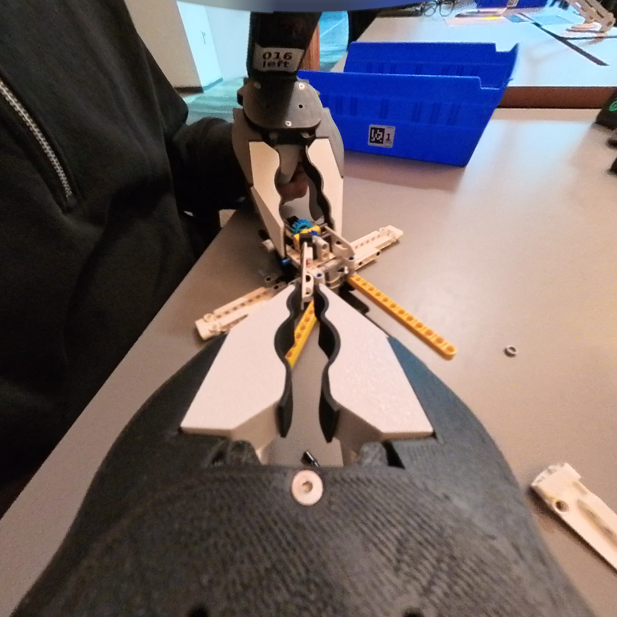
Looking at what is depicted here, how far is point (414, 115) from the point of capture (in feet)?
1.18

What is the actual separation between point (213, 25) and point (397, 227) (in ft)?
15.55

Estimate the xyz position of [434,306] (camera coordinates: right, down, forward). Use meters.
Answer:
(0.114, -0.002, 0.235)

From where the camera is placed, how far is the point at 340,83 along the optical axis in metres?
0.37

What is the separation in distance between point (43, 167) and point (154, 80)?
8.65 inches

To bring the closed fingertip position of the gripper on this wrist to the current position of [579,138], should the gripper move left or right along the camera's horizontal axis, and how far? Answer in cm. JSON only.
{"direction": "right", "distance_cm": 43.5}

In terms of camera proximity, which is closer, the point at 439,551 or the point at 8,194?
the point at 439,551

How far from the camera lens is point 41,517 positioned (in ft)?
0.52

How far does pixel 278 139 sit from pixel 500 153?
0.38m

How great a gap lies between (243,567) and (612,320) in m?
0.32

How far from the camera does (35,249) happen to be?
17.5 centimetres

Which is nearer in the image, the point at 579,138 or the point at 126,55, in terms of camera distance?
the point at 126,55

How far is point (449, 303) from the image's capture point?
236mm

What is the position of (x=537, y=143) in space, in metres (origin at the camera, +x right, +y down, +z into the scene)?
(0.366, -0.263, 0.414)

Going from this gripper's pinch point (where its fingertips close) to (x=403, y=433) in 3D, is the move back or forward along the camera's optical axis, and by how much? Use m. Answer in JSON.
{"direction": "back", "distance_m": 0.089}

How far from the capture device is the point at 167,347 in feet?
0.74

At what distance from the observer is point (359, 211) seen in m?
0.33

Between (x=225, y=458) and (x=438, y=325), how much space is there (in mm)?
210

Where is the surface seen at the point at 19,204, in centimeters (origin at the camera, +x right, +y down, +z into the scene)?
(-18.3, -6.5, 16.3)

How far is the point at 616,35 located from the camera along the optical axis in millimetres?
718

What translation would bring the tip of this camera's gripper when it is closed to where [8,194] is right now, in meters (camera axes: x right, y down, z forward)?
(-0.183, -0.055, 0.005)

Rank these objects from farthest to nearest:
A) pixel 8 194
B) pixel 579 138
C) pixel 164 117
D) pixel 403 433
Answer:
pixel 579 138 → pixel 164 117 → pixel 8 194 → pixel 403 433

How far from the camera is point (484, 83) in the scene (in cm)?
43.9

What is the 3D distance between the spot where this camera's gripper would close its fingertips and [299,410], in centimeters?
9.5

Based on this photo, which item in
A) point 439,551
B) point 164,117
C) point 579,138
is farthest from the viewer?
point 579,138

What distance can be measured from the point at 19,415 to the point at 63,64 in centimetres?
25.3
